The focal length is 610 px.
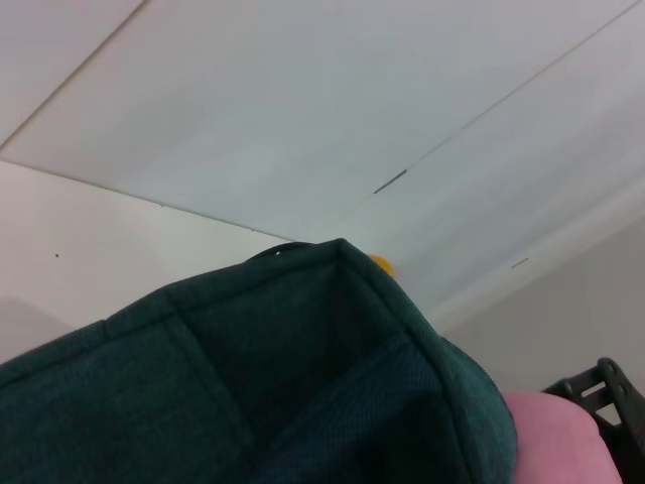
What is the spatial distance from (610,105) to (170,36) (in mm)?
567

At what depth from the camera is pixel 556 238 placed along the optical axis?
4.001 feet

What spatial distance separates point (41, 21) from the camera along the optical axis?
308mm

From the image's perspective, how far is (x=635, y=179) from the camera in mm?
1088

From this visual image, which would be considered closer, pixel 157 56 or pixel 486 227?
pixel 157 56

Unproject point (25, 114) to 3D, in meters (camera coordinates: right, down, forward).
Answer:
(-0.167, -0.075, 0.356)

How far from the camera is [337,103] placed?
18.80 inches

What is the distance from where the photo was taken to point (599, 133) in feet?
2.606

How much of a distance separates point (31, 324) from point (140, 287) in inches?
3.84

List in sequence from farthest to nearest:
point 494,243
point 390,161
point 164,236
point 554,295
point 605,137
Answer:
point 554,295 → point 494,243 → point 605,137 → point 390,161 → point 164,236

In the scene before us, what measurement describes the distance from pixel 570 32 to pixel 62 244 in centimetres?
44.7

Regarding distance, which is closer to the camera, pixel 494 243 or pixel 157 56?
pixel 157 56

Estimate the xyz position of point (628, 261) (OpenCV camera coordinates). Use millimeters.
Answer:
(738, 40, 1466)

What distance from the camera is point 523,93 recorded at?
0.598 meters

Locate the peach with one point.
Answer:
(554, 444)

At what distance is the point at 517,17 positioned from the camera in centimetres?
48.2

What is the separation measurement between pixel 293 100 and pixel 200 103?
0.241ft

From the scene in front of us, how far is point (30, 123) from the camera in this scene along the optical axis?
36.5cm
